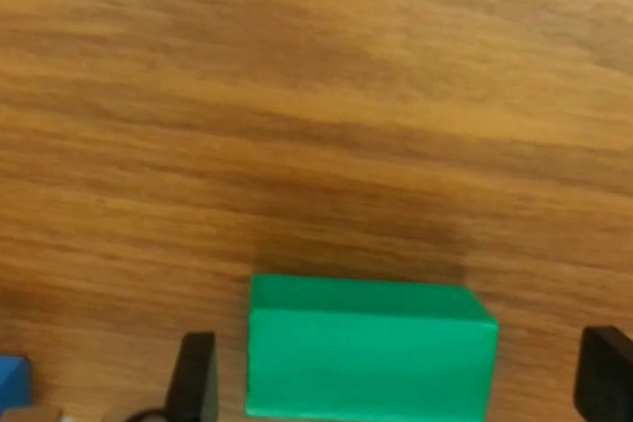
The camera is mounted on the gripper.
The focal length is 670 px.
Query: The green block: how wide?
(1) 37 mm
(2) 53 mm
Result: (1)
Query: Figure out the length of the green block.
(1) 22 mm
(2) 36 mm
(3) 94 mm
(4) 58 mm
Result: (4)
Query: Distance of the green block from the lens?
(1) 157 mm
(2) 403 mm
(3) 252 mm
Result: (1)
